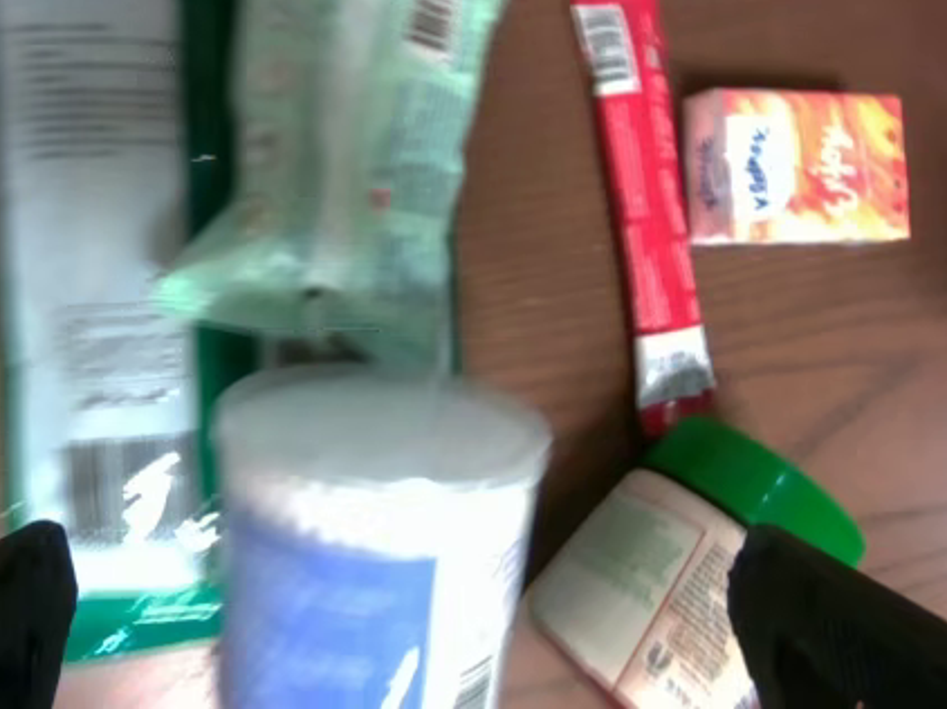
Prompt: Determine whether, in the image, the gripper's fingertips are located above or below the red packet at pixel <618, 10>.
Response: Below

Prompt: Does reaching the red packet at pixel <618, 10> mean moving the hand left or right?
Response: right

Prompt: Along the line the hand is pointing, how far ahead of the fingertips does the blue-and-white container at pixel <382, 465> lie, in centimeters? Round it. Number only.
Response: 5

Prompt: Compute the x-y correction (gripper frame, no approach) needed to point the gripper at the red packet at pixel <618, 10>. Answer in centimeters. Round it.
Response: right by 8 and up by 5

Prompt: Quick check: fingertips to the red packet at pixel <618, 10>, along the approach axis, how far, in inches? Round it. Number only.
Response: 8

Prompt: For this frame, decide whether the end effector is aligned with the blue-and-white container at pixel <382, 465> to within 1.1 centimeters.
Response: Nope

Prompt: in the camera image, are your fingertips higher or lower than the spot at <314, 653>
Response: Higher

